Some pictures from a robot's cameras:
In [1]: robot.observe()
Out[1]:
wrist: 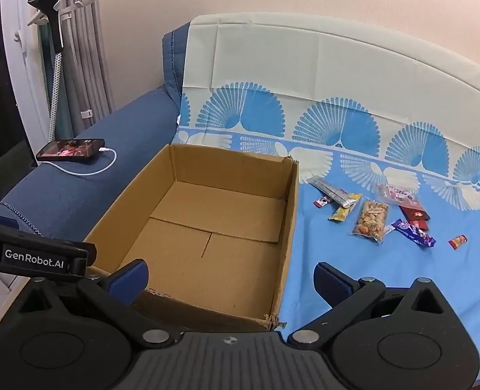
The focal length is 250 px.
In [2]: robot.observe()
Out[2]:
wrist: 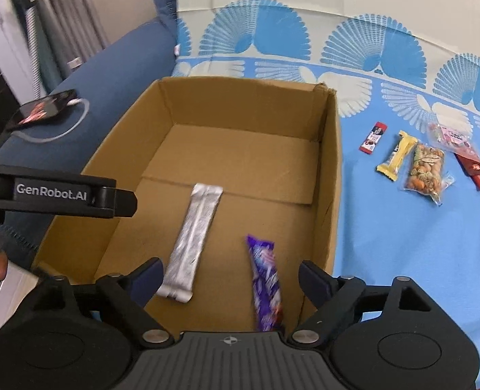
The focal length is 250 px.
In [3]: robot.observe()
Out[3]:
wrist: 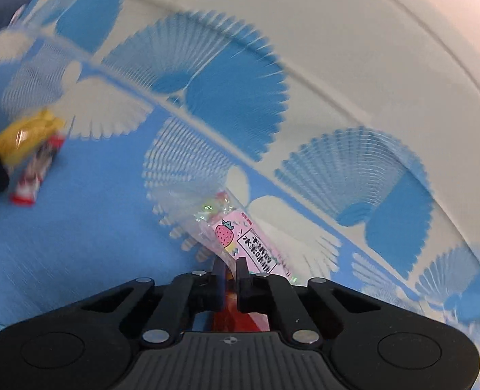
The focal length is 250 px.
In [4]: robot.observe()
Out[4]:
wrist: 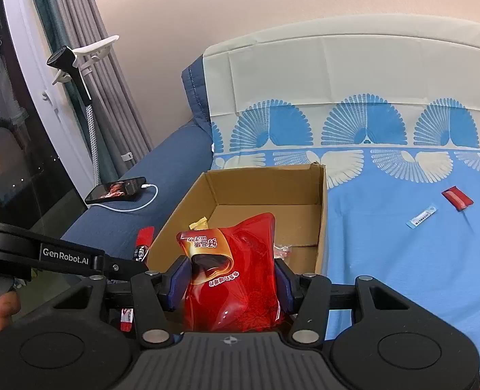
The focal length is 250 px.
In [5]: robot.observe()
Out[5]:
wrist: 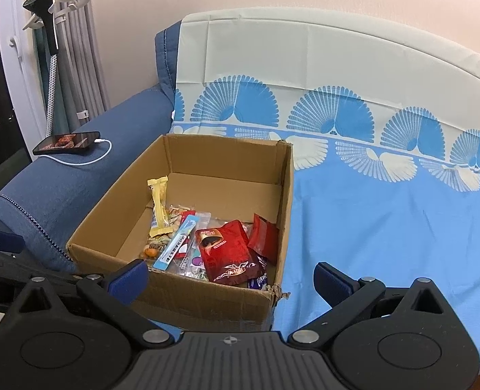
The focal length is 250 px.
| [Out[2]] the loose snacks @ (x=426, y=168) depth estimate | 34.7 centimetres |
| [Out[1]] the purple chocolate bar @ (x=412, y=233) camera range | 47.9 centimetres |
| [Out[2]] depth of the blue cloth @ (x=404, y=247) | 29.2 centimetres |
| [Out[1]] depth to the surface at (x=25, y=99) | 76.5 centimetres |
